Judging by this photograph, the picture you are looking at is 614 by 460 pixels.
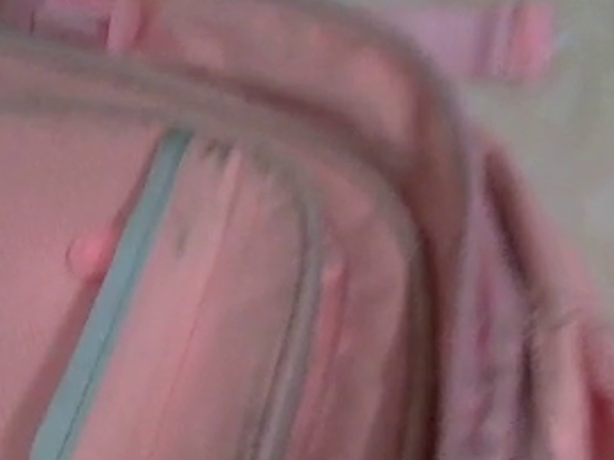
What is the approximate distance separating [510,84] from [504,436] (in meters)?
0.16

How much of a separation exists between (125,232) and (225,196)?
27 mm

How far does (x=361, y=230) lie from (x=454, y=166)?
31 mm

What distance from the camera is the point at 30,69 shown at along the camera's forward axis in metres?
0.29

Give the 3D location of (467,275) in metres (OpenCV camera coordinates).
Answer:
(0.040, 0.011, 0.218)

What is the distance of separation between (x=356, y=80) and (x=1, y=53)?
0.11 meters

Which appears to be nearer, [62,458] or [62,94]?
[62,458]

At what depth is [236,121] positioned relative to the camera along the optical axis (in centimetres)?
25.7

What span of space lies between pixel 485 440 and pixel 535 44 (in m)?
0.17

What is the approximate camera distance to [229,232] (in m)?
0.23

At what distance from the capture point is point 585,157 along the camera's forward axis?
0.981ft

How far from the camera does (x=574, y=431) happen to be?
19.8 cm

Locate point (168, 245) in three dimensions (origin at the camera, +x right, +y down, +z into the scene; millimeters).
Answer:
(-34, 4, 229)

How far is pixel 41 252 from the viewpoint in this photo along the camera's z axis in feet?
0.83

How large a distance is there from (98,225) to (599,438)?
0.14 meters

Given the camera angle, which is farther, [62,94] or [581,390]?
[62,94]

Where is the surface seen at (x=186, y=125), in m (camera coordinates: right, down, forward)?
(-0.032, -0.028, 0.254)

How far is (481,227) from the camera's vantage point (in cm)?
22.3

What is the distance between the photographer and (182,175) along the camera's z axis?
23.9 centimetres

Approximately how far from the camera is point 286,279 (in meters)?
0.22
